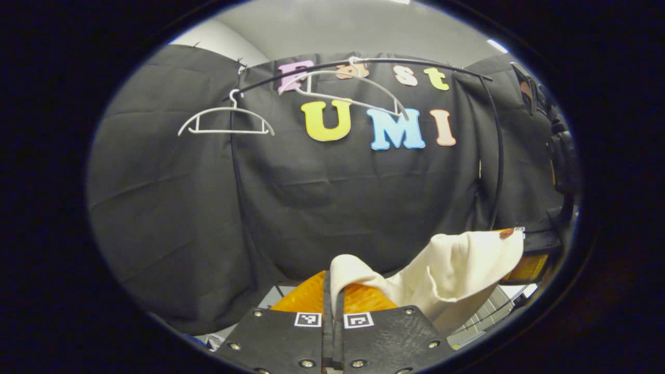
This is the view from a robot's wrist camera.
- Guess how far pixel x=190, y=210 is from the lens. I need it in centimetres. Number only.
= 61.4
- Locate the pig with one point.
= not in this picture
- Camera-to-cream garment at pixel x=457, y=270 range in centimetres? Number only.
= 13.0
- depth from camera for pixel x=407, y=102
I need it in centimetres. Number only.
= 79.7
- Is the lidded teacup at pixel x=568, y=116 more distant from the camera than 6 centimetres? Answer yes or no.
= not found
